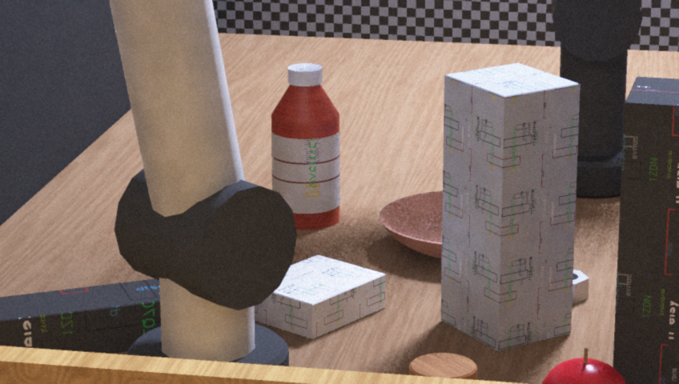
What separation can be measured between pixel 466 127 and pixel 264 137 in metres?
0.585

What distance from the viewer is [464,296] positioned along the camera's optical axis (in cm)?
144.4

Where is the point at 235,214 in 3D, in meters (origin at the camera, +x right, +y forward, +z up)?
(-0.068, 1.266, -0.014)

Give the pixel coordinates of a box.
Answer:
[508, 204]

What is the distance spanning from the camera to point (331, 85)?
2.168 metres

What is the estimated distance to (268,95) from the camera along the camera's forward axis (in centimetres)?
212.5

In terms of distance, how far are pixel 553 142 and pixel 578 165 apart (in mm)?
371

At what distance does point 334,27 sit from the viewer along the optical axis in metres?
2.388

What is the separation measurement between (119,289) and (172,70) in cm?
26.7

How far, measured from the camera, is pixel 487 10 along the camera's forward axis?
7.695ft

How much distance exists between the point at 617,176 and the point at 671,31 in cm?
59.5

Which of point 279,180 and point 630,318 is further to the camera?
point 279,180

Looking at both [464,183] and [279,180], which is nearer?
[464,183]

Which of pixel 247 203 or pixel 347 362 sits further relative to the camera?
pixel 347 362

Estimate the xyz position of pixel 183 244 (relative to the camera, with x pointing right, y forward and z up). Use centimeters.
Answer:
(-10.2, 126.4, -3.4)

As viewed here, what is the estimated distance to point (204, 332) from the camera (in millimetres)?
1301

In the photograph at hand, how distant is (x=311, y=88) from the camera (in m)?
1.665

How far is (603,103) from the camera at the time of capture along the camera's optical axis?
5.775 feet
